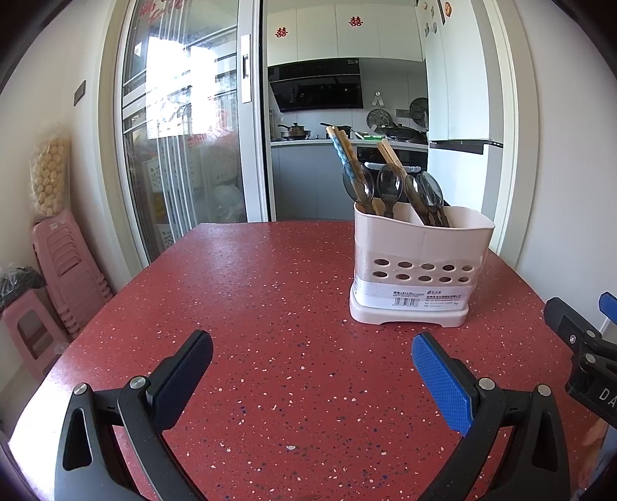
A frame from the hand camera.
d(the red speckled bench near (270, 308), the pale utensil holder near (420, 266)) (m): 0.193
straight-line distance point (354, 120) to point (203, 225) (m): 2.099
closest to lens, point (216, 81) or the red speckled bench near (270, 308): red speckled bench near (270, 308)
